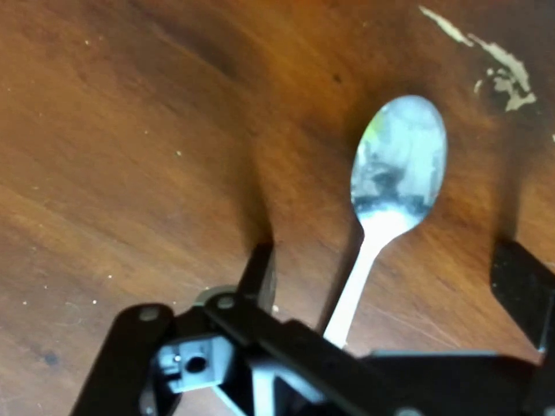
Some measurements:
[INFO] the surface at (136, 50) minus the surface at (493, 374) depth: 54 mm
[INFO] foreground pick, the surface at (279, 338) vs the surface at (395, 164): the surface at (279, 338)
[INFO] 3D distance between the surface at (493, 374) and the surface at (137, 146): 127 mm
[INFO] depth of the surface at (243, 223): 158 mm
[INFO] d(the surface at (66, 153), the surface at (136, 50)): 43 mm
[INFO] the surface at (137, 146) depth (from camera): 150 mm
[INFO] the surface at (66, 153) camera range: 152 mm
